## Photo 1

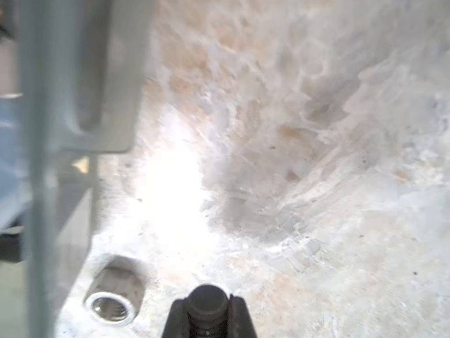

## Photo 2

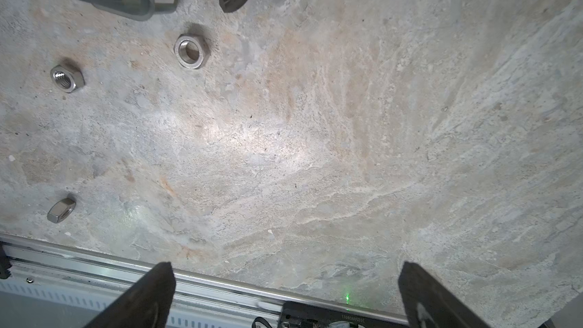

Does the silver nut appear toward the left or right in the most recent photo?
left
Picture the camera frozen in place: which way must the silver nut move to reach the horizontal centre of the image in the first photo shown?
right
